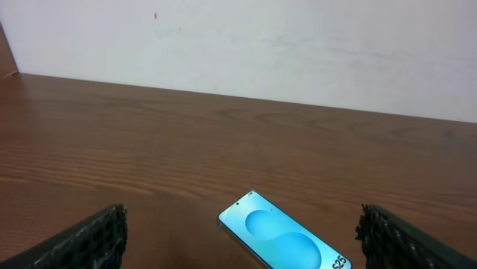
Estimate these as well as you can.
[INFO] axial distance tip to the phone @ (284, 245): 11 centimetres
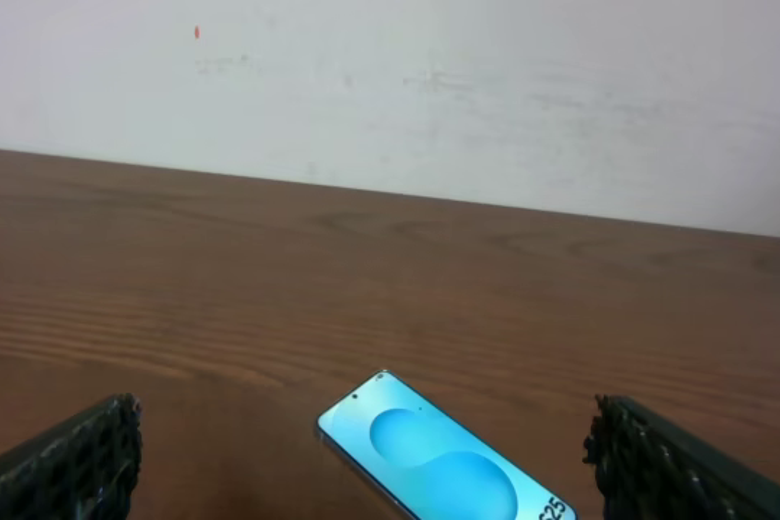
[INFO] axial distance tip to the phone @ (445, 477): 11 centimetres
